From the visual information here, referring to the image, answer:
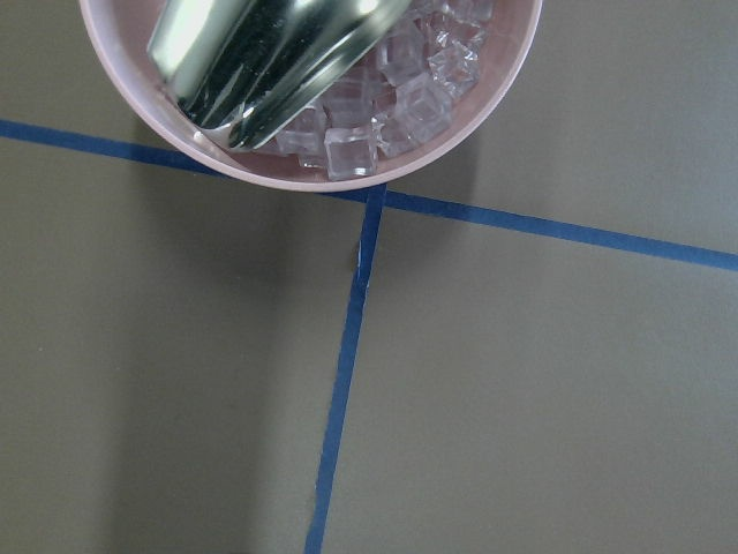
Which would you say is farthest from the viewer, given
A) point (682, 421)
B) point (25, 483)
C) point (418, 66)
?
point (682, 421)

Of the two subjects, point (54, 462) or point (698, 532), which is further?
point (698, 532)

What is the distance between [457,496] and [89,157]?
0.301 meters

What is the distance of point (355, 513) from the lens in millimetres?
324

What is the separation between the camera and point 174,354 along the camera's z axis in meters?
0.319

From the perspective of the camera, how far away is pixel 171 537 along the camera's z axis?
0.318 meters

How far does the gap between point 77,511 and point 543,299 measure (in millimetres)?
308

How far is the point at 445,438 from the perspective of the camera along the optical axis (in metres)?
0.327

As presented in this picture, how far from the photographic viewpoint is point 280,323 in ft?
1.055

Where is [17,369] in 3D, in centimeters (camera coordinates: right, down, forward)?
(-20.8, 5.6, 31.4)

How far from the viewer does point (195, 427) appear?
319 millimetres

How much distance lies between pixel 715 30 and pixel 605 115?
91mm

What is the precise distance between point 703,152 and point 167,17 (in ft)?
1.048

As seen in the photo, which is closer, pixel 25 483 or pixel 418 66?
pixel 418 66

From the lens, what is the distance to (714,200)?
33.6 cm

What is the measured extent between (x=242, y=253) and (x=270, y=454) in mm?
122

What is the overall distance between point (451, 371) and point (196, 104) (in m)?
0.206

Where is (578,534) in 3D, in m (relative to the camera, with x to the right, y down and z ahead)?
(0.129, 0.161, 0.331)

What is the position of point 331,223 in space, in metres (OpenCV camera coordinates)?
(-0.024, -0.031, 0.323)

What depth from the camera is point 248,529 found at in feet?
1.051

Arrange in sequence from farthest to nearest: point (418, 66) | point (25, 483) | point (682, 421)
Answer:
point (682, 421) → point (25, 483) → point (418, 66)

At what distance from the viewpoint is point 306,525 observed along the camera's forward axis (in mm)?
322
